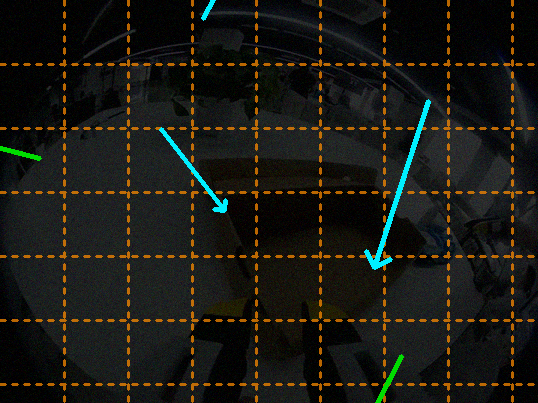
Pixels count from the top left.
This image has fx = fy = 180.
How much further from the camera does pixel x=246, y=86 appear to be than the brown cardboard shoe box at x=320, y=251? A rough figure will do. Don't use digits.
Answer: Eleven centimetres
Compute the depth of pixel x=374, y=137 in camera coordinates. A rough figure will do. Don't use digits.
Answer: Two hundred sixty-three centimetres
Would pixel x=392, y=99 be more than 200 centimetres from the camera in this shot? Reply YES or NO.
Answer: YES
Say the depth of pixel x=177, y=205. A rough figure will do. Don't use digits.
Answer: Twenty-six centimetres
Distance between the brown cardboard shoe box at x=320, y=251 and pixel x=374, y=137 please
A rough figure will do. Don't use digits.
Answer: Three hundred twenty-eight centimetres
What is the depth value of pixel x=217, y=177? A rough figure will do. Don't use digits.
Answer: Thirty centimetres
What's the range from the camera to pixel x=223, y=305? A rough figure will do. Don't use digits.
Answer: Nine centimetres
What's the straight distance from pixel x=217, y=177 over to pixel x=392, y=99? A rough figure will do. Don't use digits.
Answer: Five hundred eighty-one centimetres
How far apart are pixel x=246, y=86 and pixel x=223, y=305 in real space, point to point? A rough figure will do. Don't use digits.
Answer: Forty-nine centimetres
